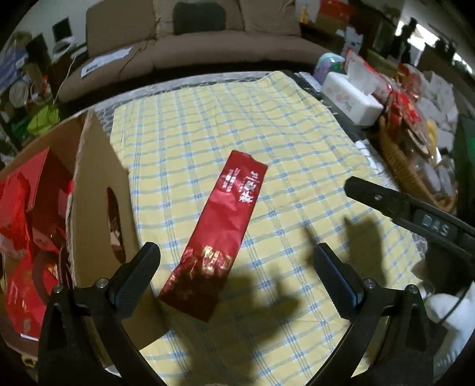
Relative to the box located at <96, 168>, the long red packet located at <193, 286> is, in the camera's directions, 8.9 centimeters to the right, 13.6 centimeters down and 5.0 centimeters forward.
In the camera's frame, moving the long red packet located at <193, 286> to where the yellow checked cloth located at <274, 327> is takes 9.8 centimeters to the right, 5.4 centimeters down and 1.8 centimeters back.
